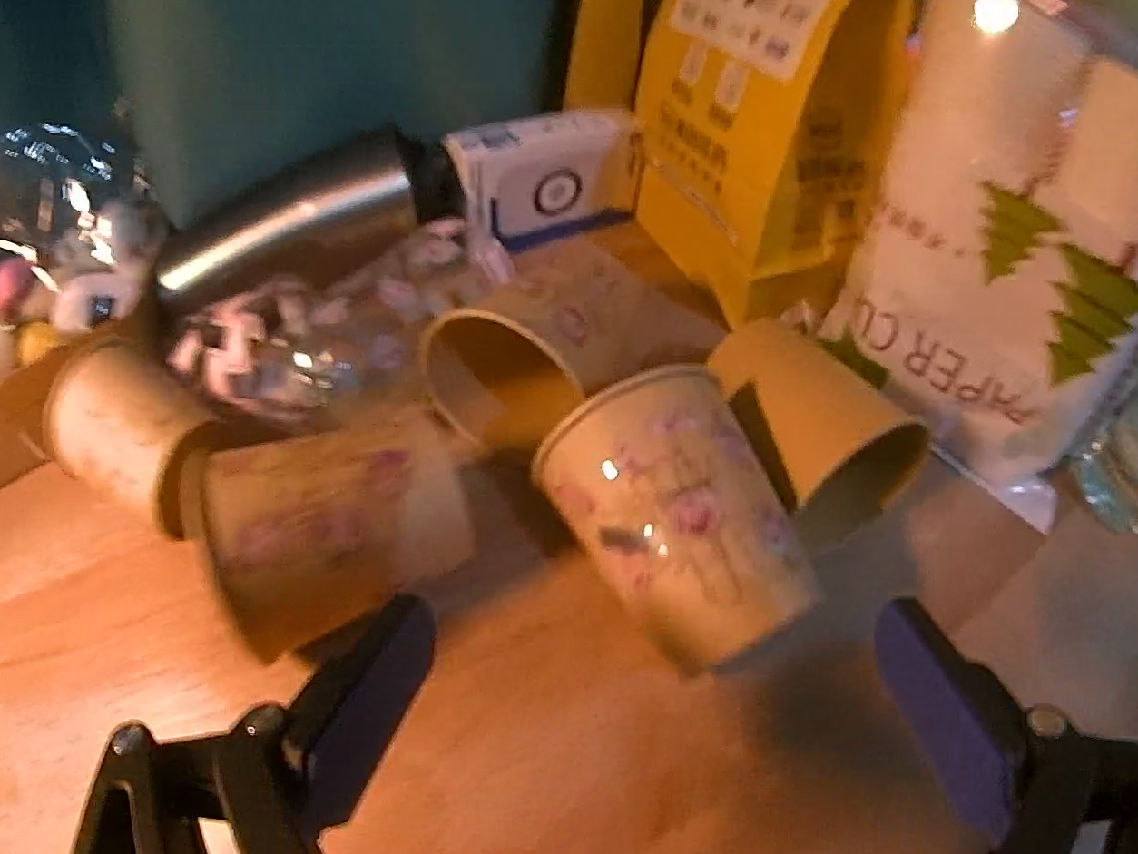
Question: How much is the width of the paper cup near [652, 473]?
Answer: ~0.057 meters

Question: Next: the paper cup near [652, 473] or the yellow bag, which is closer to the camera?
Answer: the paper cup

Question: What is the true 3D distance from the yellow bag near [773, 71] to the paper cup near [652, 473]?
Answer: ~0.181 meters

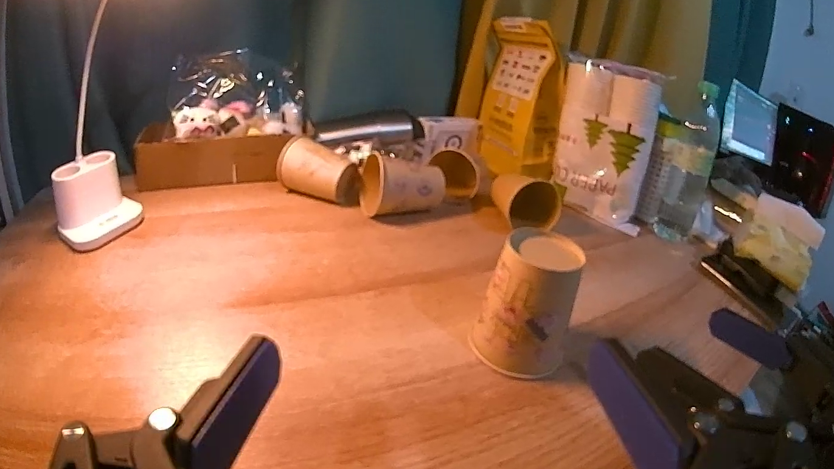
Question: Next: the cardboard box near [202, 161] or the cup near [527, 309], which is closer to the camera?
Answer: the cup

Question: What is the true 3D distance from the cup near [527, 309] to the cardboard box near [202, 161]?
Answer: ~0.431 meters

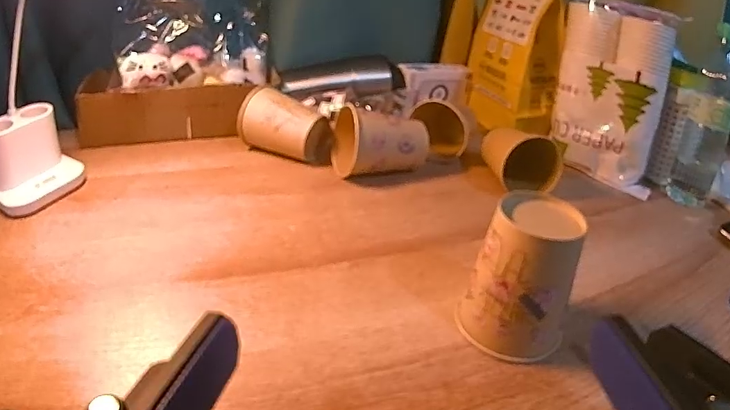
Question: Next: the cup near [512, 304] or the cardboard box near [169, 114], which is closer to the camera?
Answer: the cup

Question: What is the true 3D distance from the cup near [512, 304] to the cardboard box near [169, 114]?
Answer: ~0.421 meters

